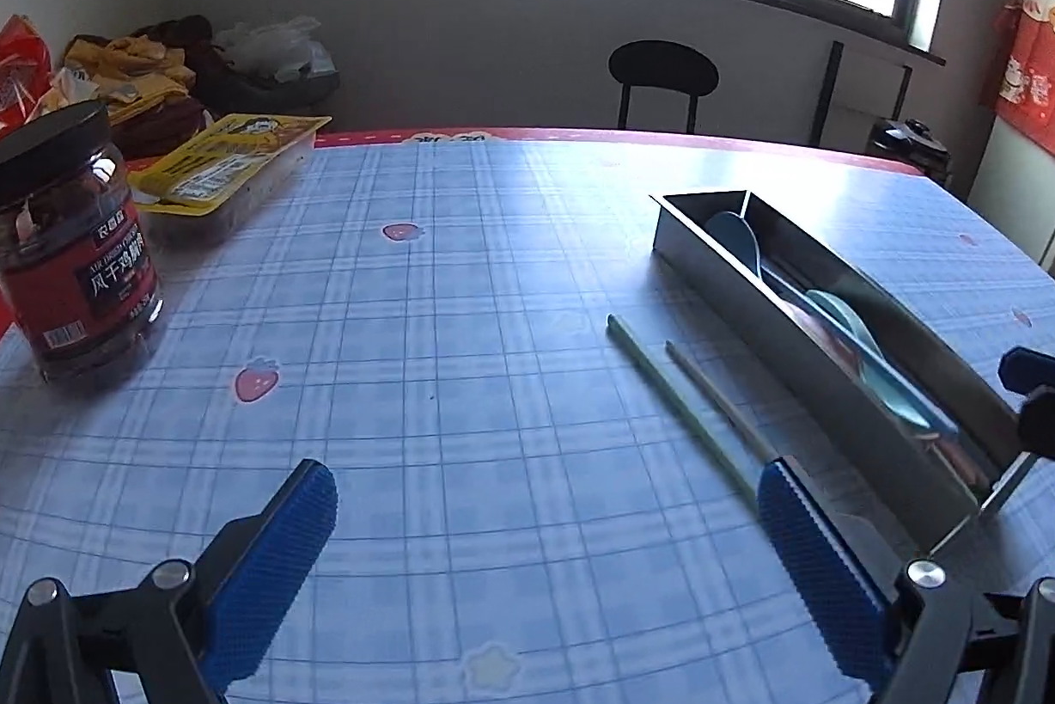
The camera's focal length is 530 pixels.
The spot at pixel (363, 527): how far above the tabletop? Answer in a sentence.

The spot at pixel (363, 527) is 0.0 inches above the tabletop.

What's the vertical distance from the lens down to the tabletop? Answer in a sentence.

The lens's height over the tabletop is 7.2 inches.

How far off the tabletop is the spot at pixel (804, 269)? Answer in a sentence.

Relative to the tabletop, the height of the spot at pixel (804, 269) is 0.6 inches.

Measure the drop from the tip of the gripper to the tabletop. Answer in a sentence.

The fingertips are 3.0 inches off the tabletop.

